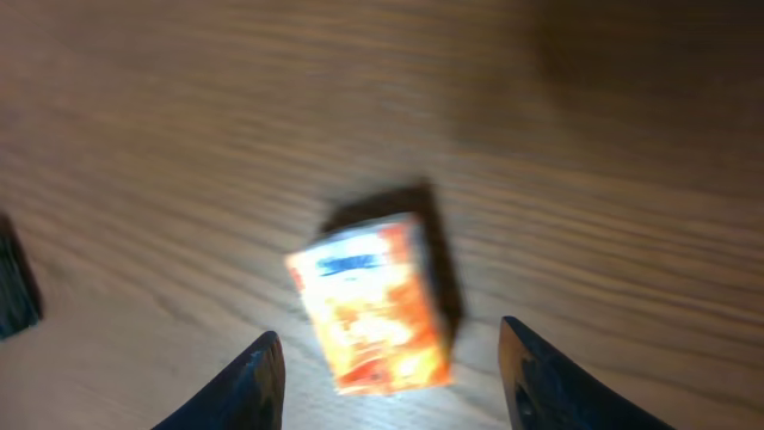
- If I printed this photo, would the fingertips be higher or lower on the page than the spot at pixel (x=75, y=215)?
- Lower.
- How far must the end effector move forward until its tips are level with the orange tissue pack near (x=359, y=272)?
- 5.9 cm.
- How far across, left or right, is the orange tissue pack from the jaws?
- Left by 0.8 cm.
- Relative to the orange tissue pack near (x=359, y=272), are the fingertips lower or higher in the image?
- Lower.
